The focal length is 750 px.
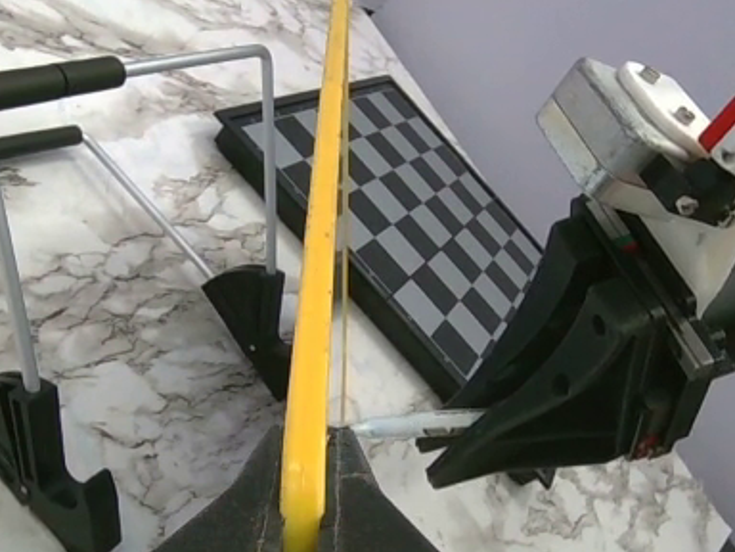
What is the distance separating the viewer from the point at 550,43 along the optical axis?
0.838 m

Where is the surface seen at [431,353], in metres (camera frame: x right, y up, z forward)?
(0.040, -0.050, 0.473)

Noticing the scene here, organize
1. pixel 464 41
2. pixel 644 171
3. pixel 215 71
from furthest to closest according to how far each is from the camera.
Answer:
1. pixel 464 41
2. pixel 215 71
3. pixel 644 171

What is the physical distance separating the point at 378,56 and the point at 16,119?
52.2cm

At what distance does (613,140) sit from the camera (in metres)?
0.212

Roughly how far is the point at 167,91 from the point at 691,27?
0.527 m

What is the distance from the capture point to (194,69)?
1.760 feet

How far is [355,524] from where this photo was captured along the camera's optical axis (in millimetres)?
94

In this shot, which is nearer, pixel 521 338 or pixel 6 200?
pixel 521 338

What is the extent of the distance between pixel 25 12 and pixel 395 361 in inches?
11.83

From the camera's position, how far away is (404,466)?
41.5 cm

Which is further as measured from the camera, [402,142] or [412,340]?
[402,142]

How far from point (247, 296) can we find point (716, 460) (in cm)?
59.2

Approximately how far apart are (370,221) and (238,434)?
222mm

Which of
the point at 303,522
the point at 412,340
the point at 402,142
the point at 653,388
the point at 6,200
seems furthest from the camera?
the point at 402,142

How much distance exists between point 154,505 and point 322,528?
0.218 m

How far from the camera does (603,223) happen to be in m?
0.266

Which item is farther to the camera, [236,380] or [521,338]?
[236,380]

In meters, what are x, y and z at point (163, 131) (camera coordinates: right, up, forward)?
(-0.125, 0.087, 0.464)

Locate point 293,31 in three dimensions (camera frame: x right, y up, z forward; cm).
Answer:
(-6.9, 22.4, 71.7)

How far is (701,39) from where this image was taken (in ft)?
2.462

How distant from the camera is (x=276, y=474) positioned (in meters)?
0.115

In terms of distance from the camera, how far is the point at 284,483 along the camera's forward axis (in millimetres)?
99
